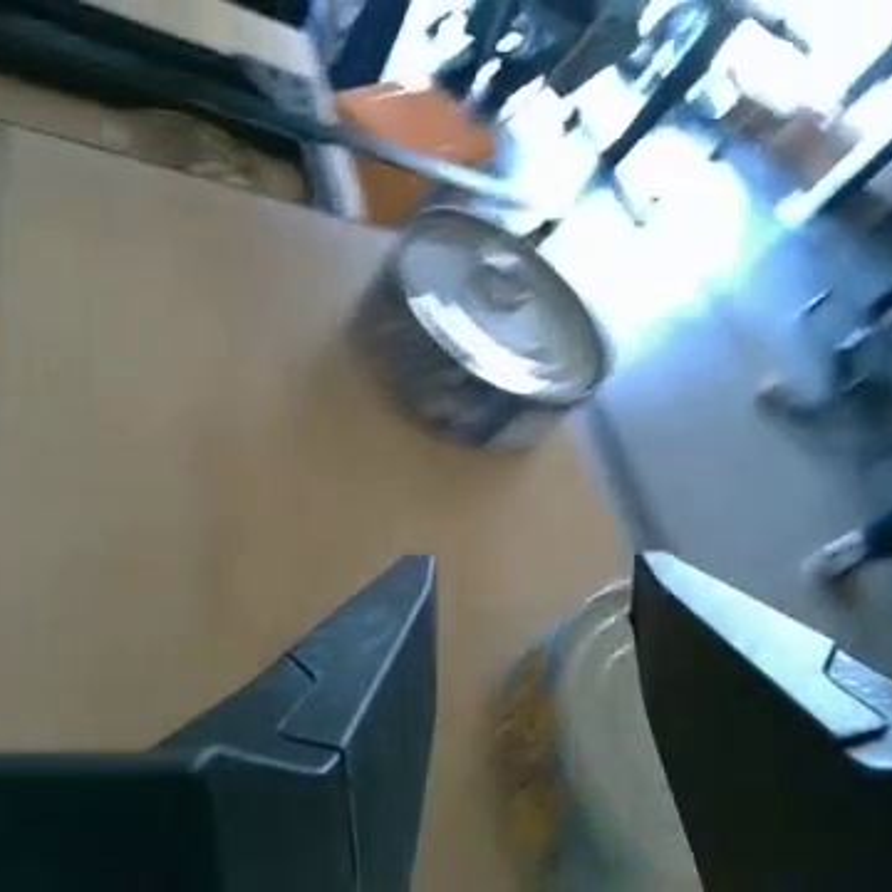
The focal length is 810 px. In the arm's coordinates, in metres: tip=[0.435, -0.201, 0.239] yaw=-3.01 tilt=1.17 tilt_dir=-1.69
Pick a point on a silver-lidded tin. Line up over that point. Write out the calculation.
Silver-lidded tin: pixel (474, 330)
Going straight down, the gripper lands at: (282, 803)
Gap right in the picture: about 0.026 m
Gap up in the picture: about 0.139 m
Picture right, in the arm's axes = (cos(yaw), sin(yaw)) = (cos(-3.01), sin(-3.01)) = (-0.991, -0.131)
Picture up, in the arm's axes = (-sin(yaw), cos(yaw)) = (0.131, -0.991)
Move = gap right * picture right + gap up * picture up = 0.026 * (-0.991, -0.131) + 0.139 * (0.131, -0.991) = (-0.008, -0.141) m
Goal = tip + move = (0.435, -0.201) + (-0.008, -0.141) = (0.427, -0.342) m
Length of the move = sqrt((-0.008)^2 + (-0.141)^2) = 0.141 m
Lined up before the move (within 0.02 m)? 0.141 >= 0.02, so no
